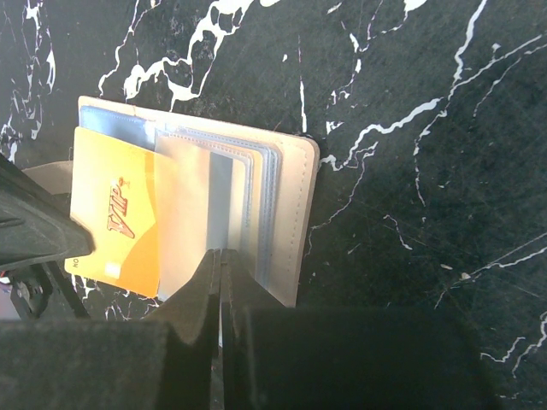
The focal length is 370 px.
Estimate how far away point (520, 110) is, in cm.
9.1
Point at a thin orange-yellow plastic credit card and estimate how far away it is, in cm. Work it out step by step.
Location: (117, 218)
Edges: (71, 206), (158, 217)
Apparent size = √((158 − 71)² + (217 − 206)²) = 88 px
True size ≈ 4.6 cm
Distance = focal length × true size / apparent size = 370 × 4.6 / 88 = 19.3 cm
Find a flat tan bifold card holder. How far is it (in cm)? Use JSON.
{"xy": [297, 213], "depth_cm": 13.5}
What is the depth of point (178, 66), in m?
0.163
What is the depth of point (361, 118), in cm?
11.7
